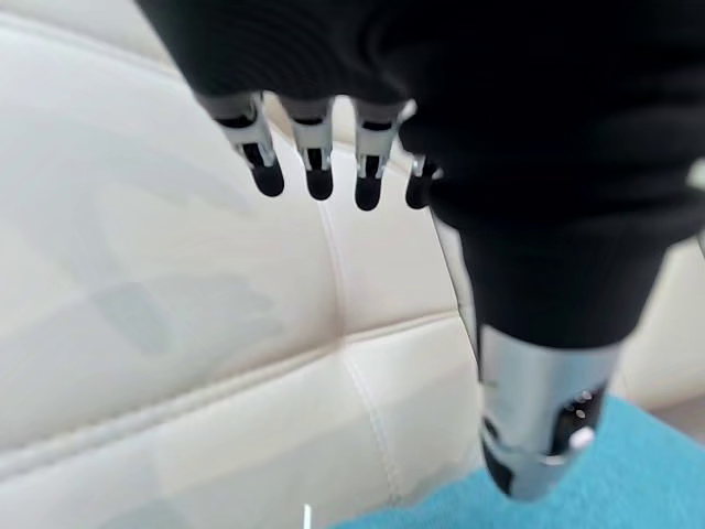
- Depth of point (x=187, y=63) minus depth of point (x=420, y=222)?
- Approximately -0.381 m.
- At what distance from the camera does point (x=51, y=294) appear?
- Approximately 0.129 m.
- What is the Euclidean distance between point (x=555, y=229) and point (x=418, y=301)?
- Approximately 0.370 m.
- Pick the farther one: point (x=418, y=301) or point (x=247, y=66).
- Point (x=418, y=301).
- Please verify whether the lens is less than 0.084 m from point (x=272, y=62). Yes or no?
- Yes.
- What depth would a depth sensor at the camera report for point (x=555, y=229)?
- Approximately 0.036 m.
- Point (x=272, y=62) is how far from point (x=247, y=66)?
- Approximately 0.006 m.
